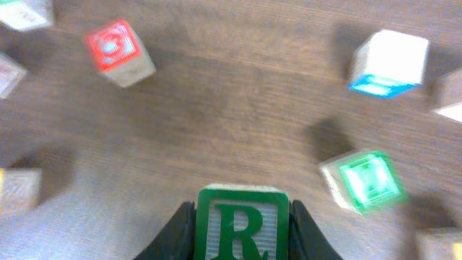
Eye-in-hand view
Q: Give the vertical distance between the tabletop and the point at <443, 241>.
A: 2.1cm
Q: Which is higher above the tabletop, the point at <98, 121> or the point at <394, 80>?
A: the point at <394, 80>
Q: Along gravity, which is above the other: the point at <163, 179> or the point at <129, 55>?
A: the point at <129, 55>
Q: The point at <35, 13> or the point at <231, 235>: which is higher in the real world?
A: the point at <231, 235>
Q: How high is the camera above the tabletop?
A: 17.9cm
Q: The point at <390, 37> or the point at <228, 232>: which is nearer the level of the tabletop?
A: the point at <390, 37>
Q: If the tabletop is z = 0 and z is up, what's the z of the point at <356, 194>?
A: 3.0cm
